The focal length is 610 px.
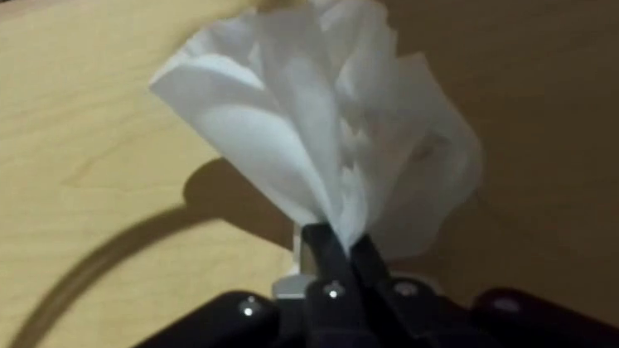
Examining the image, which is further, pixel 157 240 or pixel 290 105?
pixel 157 240

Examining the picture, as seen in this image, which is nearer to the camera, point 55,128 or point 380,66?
point 380,66

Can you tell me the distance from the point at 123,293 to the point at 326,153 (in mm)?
90

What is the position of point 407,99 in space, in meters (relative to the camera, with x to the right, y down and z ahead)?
(0.025, -0.019, 0.163)

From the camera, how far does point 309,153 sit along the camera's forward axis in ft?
0.506

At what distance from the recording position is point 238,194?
203 millimetres

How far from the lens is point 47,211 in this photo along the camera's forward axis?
223 millimetres

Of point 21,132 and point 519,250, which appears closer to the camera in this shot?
point 519,250

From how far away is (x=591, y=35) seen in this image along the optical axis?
0.649ft

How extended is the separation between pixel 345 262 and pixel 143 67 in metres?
0.141

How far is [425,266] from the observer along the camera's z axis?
17.5cm

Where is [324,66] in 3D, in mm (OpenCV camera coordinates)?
(3, -27, 159)

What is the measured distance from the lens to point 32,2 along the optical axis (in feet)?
0.972

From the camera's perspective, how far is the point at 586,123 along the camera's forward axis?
18.4cm

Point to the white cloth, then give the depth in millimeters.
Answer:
[309, 111], 155 millimeters

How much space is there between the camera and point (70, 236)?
0.702ft

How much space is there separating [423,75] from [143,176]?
0.349 ft

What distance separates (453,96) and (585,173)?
1.77 inches
